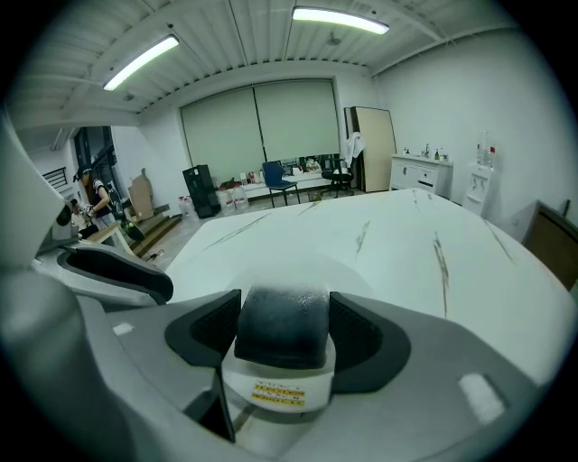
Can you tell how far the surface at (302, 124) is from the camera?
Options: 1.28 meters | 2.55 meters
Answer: 2.55 meters
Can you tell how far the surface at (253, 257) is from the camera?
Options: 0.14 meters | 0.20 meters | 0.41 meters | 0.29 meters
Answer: 0.20 meters
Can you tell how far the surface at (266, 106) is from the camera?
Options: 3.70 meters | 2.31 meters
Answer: 2.31 meters
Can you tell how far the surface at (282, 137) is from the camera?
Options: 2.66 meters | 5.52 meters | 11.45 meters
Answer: 2.66 meters
